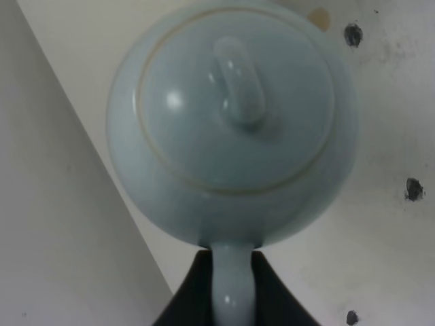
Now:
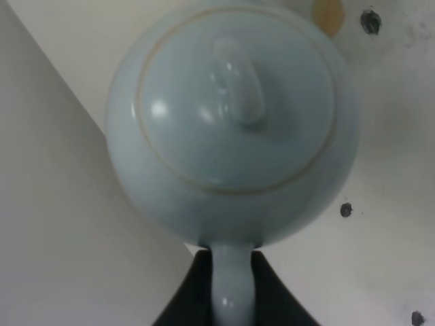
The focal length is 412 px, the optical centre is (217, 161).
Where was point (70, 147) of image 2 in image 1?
[34, 116]
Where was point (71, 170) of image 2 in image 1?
[32, 140]
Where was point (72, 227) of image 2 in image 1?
[24, 198]
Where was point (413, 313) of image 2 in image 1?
[349, 312]
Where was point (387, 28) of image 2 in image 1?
[366, 42]
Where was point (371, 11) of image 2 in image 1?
[355, 25]
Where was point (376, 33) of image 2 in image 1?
[357, 46]
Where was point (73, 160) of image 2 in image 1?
[35, 130]
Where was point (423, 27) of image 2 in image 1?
[399, 46]
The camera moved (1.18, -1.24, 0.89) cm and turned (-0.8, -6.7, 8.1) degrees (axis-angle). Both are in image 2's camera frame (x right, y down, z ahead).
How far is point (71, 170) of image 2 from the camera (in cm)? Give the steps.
Match in image 1: (32, 140)
Lens distortion: small
With the camera's turn undone = (32, 140) rotated by (0.8, 6.7, -8.1) degrees = (86, 157)
Parallax in x = 86 - 71 = 15 px
Pixels from centre = 86 - 217 = -131 px
Depth = (focal length * move right - pixels from centre * move ahead) / parallax = (412 * 1.18 - (-131) * 0.89) / 15 = (486.16 - (-116.59)) / 15 = 602.75 / 15 = 40.2 cm
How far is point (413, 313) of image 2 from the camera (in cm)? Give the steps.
Match in image 1: (349, 312)
Lens distortion: small
With the camera's turn undone = (349, 312) rotated by (0.8, 6.7, -8.1) degrees = (424, 288)
Parallax in y = 288 - 313 = -25 px
Pixels from centre = 288 - 161 = 127 px
Depth = (focal length * move down - pixels from centre * move ahead) / parallax = (412 * (-1.24) - 127 * 0.89) / (-25) = (-510.88 - 113.03) / (-25) = -623.91 / (-25) = 25.0 cm
